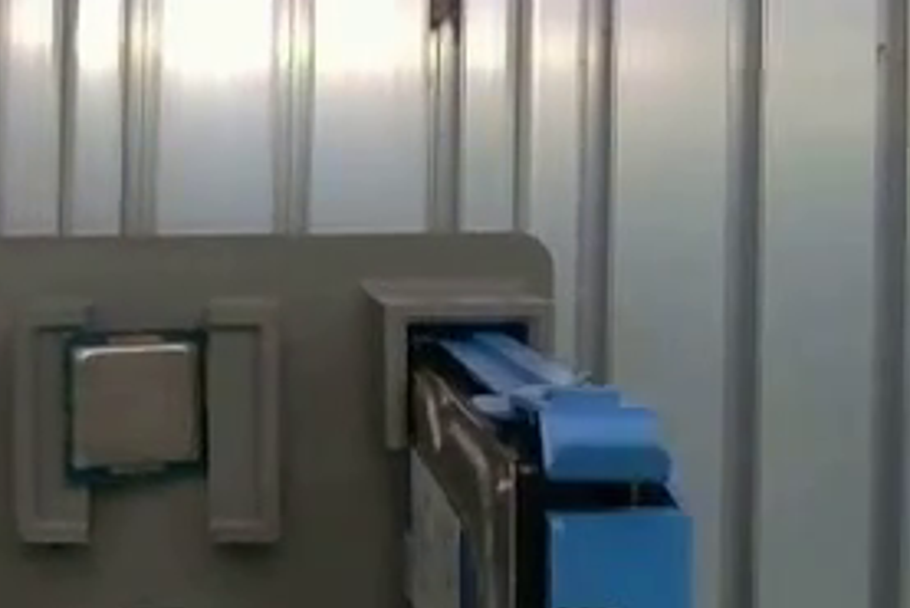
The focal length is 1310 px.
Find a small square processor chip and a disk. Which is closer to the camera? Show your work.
Small square processor chip: pixel (129, 405), depth ≈ 32.3 cm
Disk: pixel (471, 560), depth ≈ 21.5 cm
Depths: 21.5 < 32.3
Closer to the camera: disk
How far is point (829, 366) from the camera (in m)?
0.344
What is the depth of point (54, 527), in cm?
32.1
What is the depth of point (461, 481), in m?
0.222
